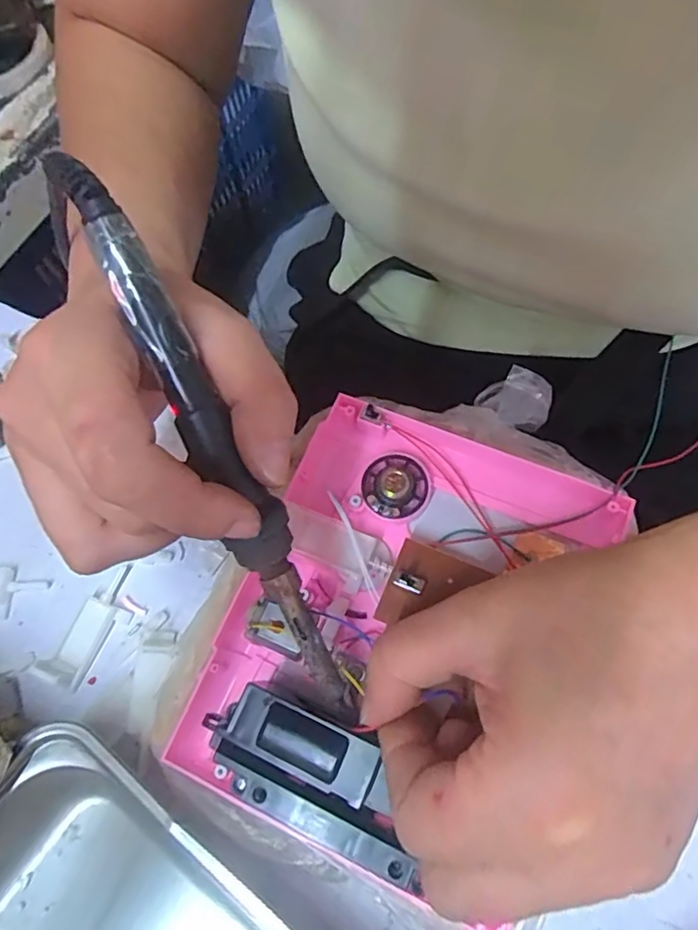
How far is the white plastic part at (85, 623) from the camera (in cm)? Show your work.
Opposite edges: (132, 568), (38, 677)
Physical size ≈ 6.7 cm
Size in pixels = √((132 − 38)² + (677 − 568)²) = 144 px
Focal length ≈ 570 px
Distance from the camera = focal length × physical size ÷ size in pixels = 570 × 6.7 ÷ 144 = 26.5 cm
